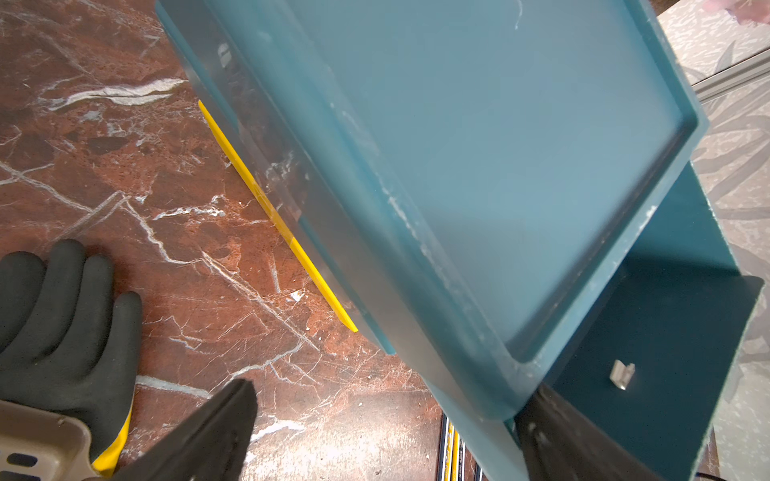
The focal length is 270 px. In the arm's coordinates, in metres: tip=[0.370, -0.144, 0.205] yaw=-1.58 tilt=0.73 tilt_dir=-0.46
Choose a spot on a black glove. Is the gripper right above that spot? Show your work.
Black glove: pixel (70, 338)
Going straight down, the gripper lands at: (313, 326)
Offset right in the picture ≈ -0.172 m
Offset up in the picture ≈ 0.002 m
Picture right, in the arm's axes = (cos(yaw), sin(yaw)) = (cos(-1.58), sin(-1.58)) = (-0.009, -1.000)
Picture up, in the arm's axes = (-sin(yaw), cos(yaw)) = (1.000, -0.009)
Move = offset right × picture right + offset up × picture up = -0.172 × (-0.009, -1.000) + 0.002 × (1.000, -0.009) = (0.004, 0.172) m
Goal = tip + move = (0.370, -0.144) + (0.004, 0.172) = (0.374, 0.028) m
Distance to move = √(0.004² + 0.172²) = 0.172 m
Lined up (within 0.02 m)? 0.172 ≥ 0.02, so no
